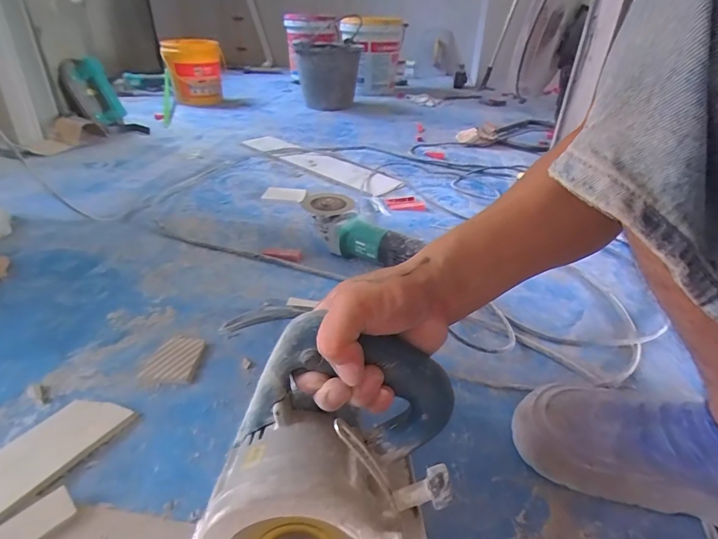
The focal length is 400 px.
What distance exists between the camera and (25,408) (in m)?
0.451

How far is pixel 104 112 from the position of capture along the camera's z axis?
123.9 centimetres

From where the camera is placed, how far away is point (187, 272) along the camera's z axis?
2.222ft

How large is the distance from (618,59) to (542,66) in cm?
129.8

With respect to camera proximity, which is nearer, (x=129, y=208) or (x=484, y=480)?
(x=484, y=480)

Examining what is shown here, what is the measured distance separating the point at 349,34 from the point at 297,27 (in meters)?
0.455

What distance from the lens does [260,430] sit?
11.46 inches

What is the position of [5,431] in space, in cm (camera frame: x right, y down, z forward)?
(-37.5, 17.1, 42.8)

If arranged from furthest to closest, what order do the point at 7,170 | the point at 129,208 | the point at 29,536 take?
the point at 7,170
the point at 129,208
the point at 29,536

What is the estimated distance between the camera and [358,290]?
0.868ft

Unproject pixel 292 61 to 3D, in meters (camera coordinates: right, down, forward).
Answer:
(-0.361, -1.128, 2.190)

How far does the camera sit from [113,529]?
351mm

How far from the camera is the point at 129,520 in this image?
1.171ft

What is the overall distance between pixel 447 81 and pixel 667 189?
2.751m

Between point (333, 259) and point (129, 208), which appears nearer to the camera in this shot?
point (333, 259)

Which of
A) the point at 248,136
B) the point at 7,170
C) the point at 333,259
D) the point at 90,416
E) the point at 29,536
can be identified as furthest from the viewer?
the point at 248,136

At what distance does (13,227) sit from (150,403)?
573mm

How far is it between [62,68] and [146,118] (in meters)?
0.302

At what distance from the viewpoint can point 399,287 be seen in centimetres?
26.5

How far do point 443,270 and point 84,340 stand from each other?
0.507m

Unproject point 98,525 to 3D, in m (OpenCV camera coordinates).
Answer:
(-0.227, 0.224, 0.353)

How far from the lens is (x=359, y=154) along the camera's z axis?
48.18 inches

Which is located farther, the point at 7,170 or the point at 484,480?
the point at 7,170
